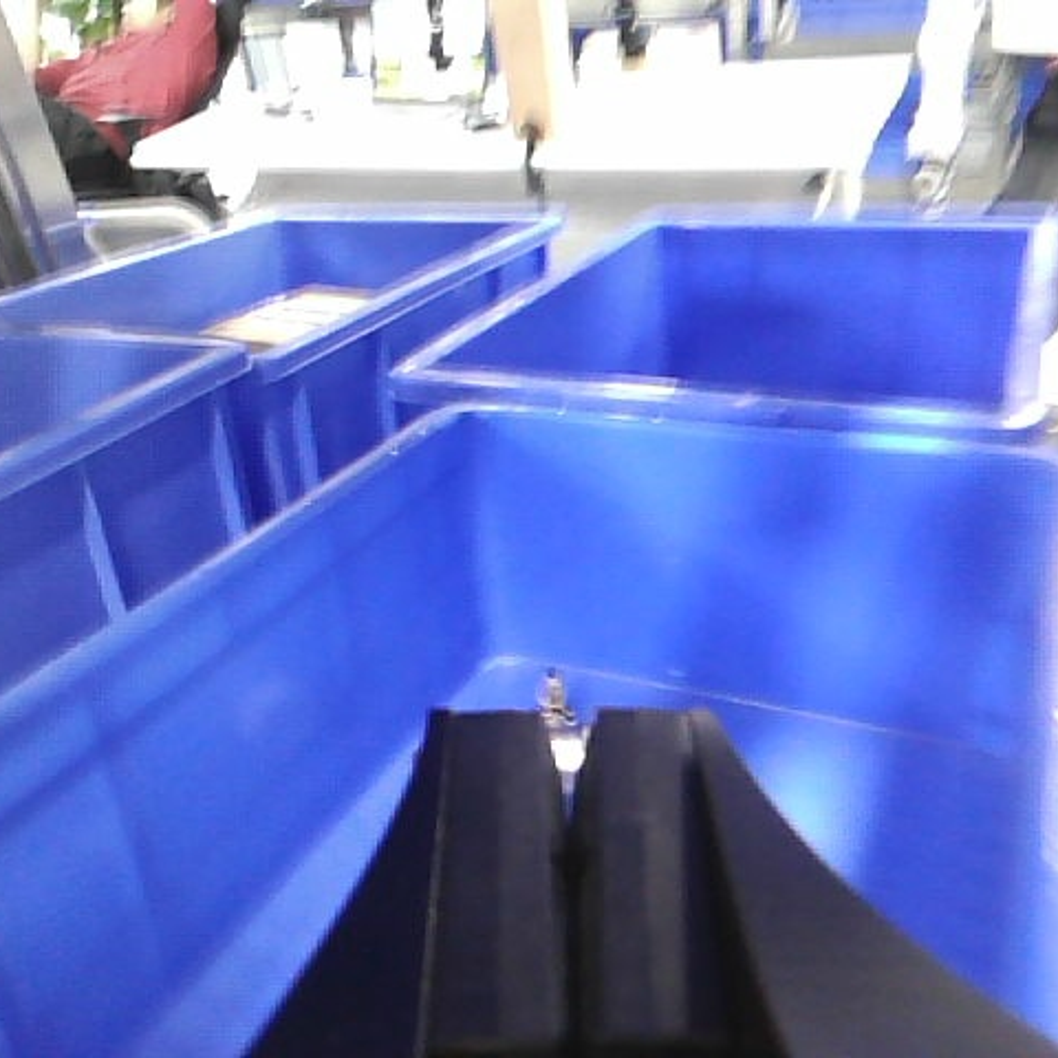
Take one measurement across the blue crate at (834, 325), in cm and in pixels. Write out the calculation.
Actual size ≈ 36.5 cm
Edge pixels: (463, 325), (1054, 325)
Size in pixels = 1054 - 463 = 591 px
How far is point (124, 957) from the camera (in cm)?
40.2
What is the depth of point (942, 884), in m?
0.464
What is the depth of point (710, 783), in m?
0.102
